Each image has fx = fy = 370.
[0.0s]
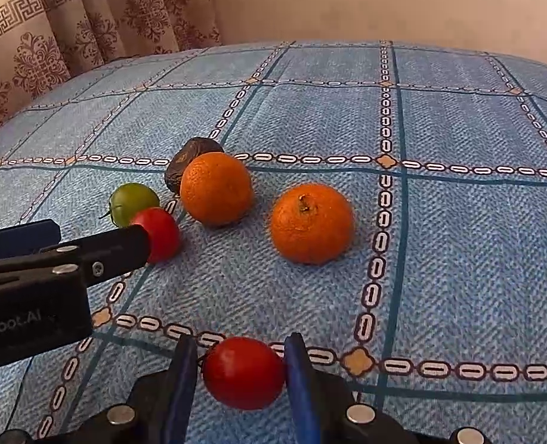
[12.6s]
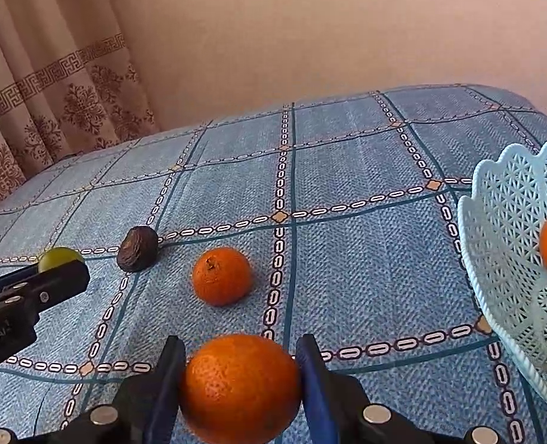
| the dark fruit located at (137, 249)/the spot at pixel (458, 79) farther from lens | spot at pixel (458, 79) |
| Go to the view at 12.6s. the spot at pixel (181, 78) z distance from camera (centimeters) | 111.1 |
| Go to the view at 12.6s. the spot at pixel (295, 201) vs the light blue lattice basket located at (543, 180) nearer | light blue lattice basket located at (543, 180) |
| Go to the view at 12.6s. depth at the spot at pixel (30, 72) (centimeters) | 61.8 |
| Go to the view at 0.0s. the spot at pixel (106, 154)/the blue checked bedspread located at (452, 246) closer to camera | blue checked bedspread located at (452, 246) |
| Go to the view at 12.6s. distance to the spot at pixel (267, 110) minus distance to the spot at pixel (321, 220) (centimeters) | 23.6 |
